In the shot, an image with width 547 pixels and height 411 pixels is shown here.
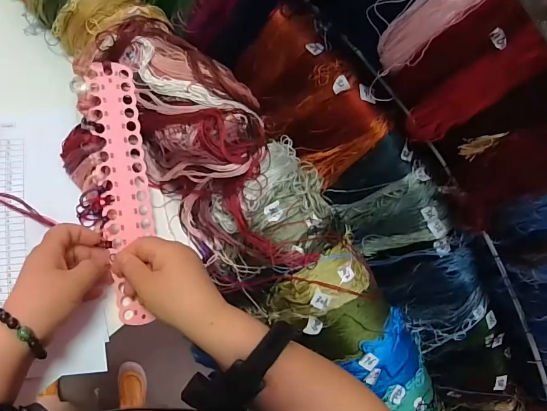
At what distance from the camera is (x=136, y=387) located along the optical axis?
1097 mm

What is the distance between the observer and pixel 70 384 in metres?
1.056

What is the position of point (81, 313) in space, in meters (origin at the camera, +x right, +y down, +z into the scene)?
(-0.197, 0.111, 0.350)

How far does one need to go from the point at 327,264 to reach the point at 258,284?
84mm

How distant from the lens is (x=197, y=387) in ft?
1.108

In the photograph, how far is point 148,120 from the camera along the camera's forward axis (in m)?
0.405

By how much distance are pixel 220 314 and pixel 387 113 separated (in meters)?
0.331

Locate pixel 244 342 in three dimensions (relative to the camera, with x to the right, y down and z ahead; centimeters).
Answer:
(-2.2, 11.8, 32.0)

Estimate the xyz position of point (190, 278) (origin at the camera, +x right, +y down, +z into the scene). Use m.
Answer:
(-0.074, 0.065, 0.335)

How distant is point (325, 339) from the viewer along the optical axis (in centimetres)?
42.4

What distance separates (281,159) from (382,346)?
0.808 feet

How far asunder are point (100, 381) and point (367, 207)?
3.623 ft

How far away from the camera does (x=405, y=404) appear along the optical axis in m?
0.430

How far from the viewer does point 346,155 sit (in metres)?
0.521

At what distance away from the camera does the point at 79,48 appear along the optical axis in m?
0.396

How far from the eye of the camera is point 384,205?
518 mm
